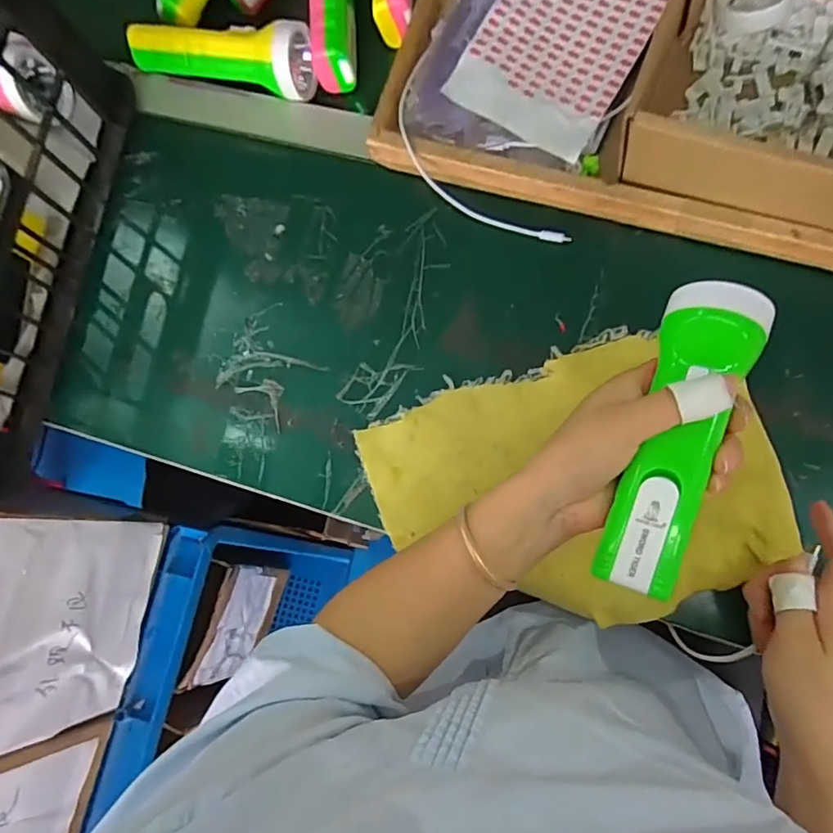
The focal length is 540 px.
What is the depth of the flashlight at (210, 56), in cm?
46.9
